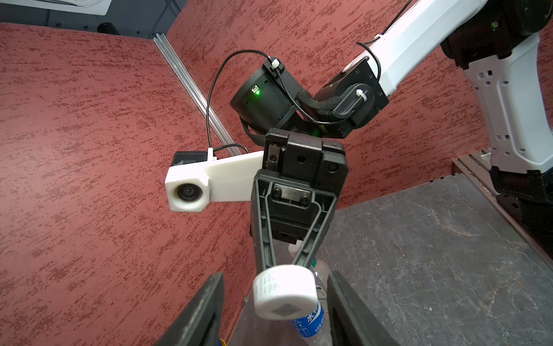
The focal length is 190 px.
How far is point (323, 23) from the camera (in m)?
0.624
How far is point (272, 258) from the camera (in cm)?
11.0
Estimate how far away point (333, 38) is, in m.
0.631
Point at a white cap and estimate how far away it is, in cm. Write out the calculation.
Pixel: (285, 291)
Edges: (253, 294), (316, 290)
Span in pixels = √((316 − 253)² + (294 − 290)²) = 63 px
Real span ≈ 2.9 cm
Distance = focal length × real span / span in pixels = 190 × 2.9 / 63 = 8.7 cm
